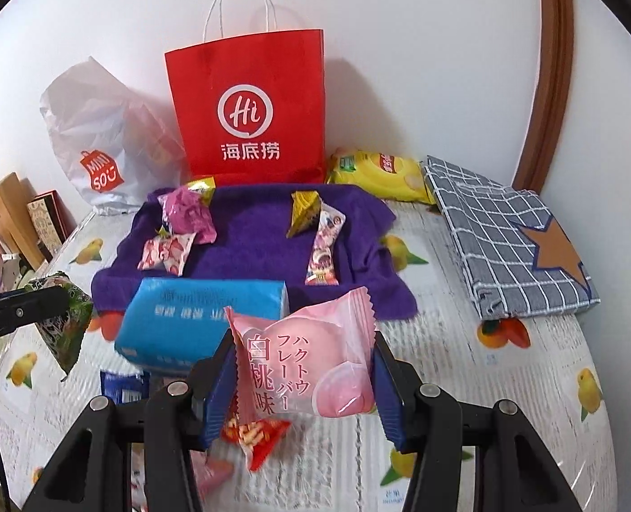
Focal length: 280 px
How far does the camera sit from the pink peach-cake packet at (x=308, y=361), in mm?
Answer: 95 mm from the camera.
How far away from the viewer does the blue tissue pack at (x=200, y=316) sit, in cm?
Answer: Its depth is about 21.4 cm.
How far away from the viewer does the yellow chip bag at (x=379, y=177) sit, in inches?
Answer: The yellow chip bag at (x=379, y=177) sits about 17.2 in away.
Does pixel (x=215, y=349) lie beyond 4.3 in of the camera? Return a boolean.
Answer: True
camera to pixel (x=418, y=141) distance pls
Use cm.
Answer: Roughly 48.7 cm.
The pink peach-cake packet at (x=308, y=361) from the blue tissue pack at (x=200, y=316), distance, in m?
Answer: Somewhere around 0.152 m.
